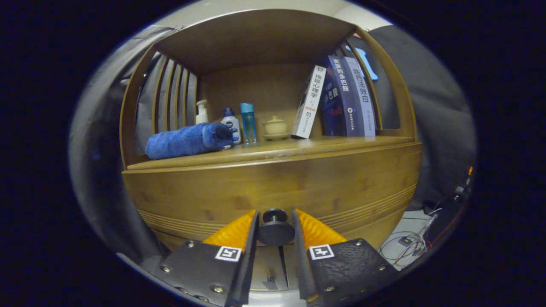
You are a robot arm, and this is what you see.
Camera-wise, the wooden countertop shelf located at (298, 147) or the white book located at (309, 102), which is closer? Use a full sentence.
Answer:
Between the wooden countertop shelf located at (298, 147) and the white book located at (309, 102), the one closer to the camera is the wooden countertop shelf.
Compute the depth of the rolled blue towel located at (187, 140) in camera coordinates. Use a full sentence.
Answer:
Along the camera's viewing axis, the rolled blue towel located at (187, 140) is 19.8 centimeters out.
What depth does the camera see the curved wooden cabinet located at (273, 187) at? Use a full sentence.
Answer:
The curved wooden cabinet located at (273, 187) is at a depth of 14.2 centimeters.
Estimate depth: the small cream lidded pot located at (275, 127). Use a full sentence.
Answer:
In this image, the depth of the small cream lidded pot located at (275, 127) is roughly 38.4 centimeters.
